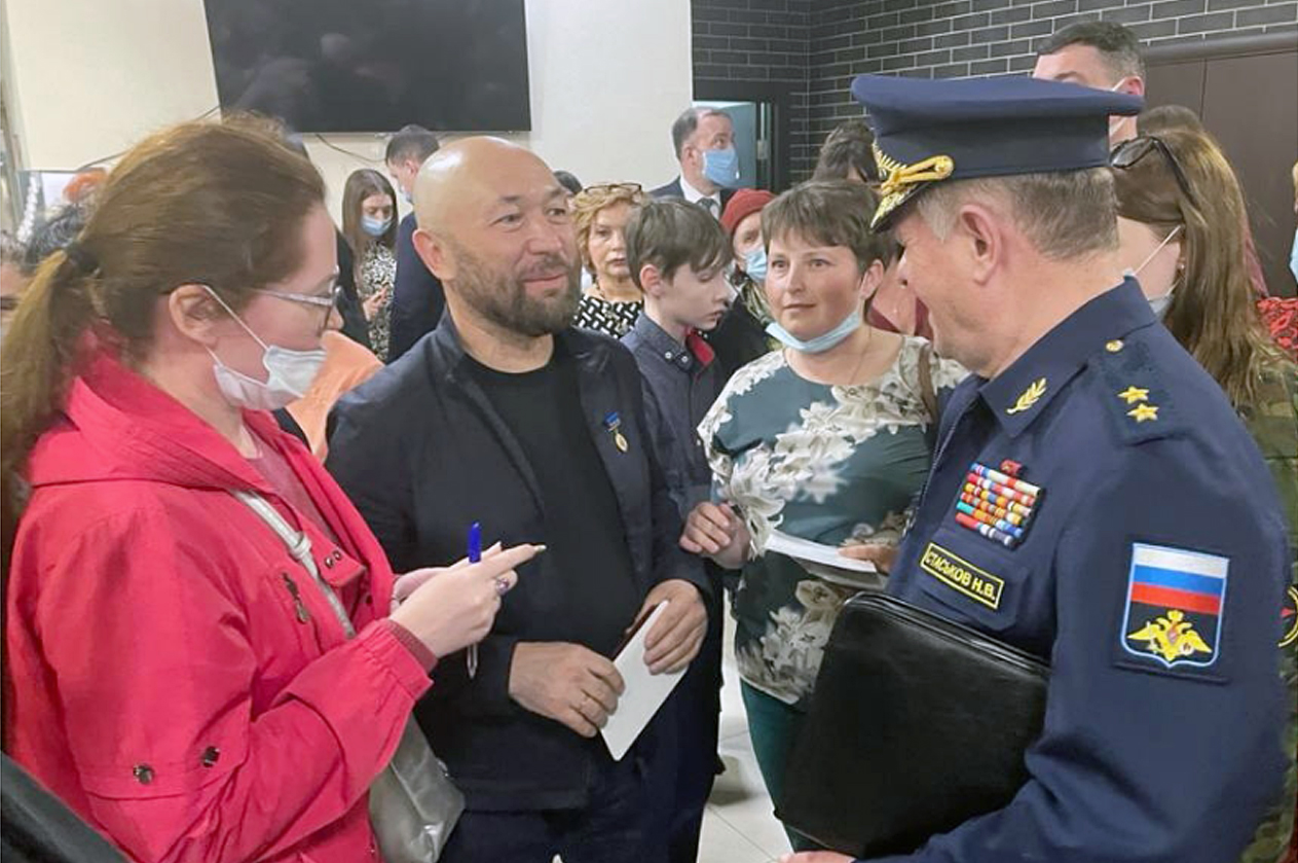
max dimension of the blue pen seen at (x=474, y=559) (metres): 0.15
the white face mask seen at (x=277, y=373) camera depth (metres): 1.15
